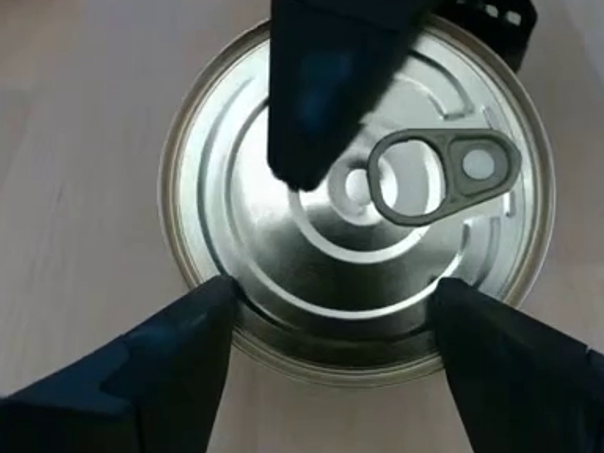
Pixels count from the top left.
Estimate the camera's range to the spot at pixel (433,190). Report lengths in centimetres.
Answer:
11.0 cm.
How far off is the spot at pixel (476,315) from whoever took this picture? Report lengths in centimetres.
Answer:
8.9 cm.
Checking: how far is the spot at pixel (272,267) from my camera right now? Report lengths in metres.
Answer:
0.111 m.
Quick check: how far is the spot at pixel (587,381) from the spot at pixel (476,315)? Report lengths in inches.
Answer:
1.0 in.
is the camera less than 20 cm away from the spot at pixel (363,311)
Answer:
Yes.
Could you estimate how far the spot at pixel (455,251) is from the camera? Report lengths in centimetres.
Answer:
11.1 cm.
